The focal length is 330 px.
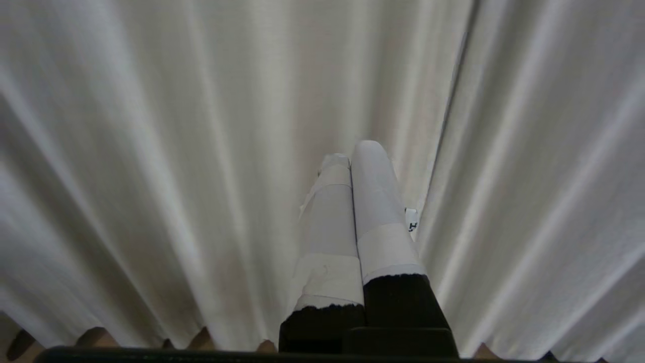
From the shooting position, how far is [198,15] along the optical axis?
17.37 inches

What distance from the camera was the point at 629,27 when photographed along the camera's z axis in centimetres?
43.7

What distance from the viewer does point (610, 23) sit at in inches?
17.34

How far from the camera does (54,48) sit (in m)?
0.479

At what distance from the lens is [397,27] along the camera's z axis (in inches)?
17.48

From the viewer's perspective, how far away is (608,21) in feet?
1.444

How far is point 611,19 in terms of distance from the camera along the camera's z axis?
1.444 ft

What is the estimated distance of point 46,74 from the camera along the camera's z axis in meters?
0.495
